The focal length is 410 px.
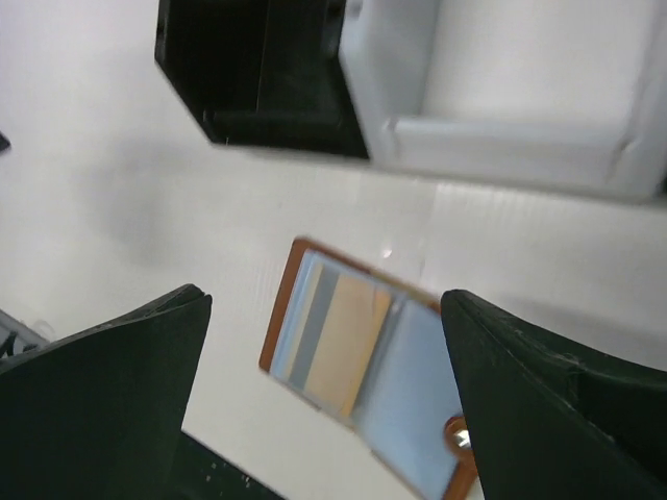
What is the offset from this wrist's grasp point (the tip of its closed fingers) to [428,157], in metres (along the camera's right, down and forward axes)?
(0.049, -0.061, 0.044)

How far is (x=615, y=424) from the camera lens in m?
0.06

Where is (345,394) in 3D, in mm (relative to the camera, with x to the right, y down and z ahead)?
(9, 93, 258)

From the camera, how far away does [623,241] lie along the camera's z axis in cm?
18.6

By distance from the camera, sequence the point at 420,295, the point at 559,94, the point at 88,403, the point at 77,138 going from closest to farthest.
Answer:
the point at 88,403
the point at 559,94
the point at 420,295
the point at 77,138

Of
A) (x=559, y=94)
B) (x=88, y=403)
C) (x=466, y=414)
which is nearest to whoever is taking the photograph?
(x=88, y=403)

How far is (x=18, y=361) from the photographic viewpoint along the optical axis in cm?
7.2

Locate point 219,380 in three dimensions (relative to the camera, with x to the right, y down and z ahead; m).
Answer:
(-0.089, 0.107, 0.325)

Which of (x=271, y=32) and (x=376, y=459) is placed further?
(x=271, y=32)

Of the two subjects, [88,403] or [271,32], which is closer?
[88,403]

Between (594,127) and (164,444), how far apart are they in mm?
214

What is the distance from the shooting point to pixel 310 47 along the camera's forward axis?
26.4 centimetres

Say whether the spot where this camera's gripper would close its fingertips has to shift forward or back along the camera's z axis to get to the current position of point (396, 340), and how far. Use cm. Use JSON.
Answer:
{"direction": "forward", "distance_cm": 8.8}

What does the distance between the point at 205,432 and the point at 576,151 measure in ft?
1.07

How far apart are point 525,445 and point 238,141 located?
0.23 meters

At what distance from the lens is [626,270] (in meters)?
0.19

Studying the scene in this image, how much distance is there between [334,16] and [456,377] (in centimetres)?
15.3

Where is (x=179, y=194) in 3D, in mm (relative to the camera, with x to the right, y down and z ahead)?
(-126, -44, 340)

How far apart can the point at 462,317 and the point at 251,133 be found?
17.1 centimetres

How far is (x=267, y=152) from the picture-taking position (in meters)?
0.29

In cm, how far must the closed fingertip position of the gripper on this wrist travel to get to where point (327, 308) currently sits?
11.6

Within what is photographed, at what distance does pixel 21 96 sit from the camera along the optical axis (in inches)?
18.82

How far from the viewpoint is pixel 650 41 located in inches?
6.94

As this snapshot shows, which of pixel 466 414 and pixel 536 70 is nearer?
pixel 466 414

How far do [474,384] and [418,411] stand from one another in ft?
0.41

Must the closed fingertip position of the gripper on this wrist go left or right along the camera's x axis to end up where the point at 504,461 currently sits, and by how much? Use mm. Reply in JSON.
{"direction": "right", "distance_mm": 44}

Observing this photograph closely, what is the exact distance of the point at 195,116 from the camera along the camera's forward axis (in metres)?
0.26
